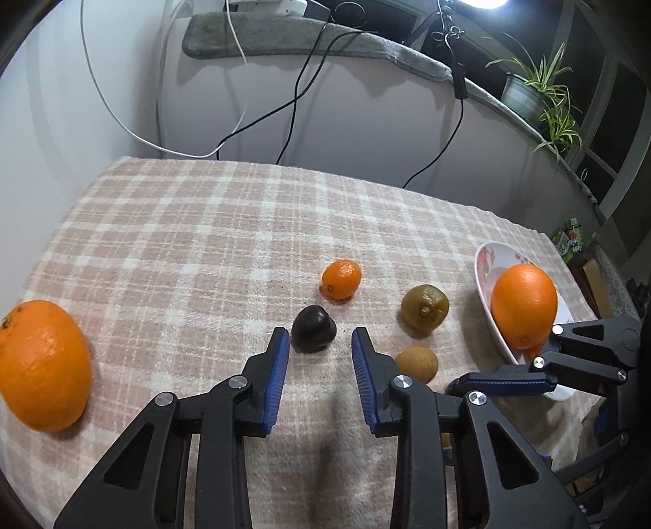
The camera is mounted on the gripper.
From the viewpoint of this shot, is point [256, 229] under 33 cm away? Yep.
From the viewpoint of this shot, is point [245, 353] under 6.7 cm away? Nope.
From the viewpoint of this shot, is point [448, 129] under 80 cm away? Yep.
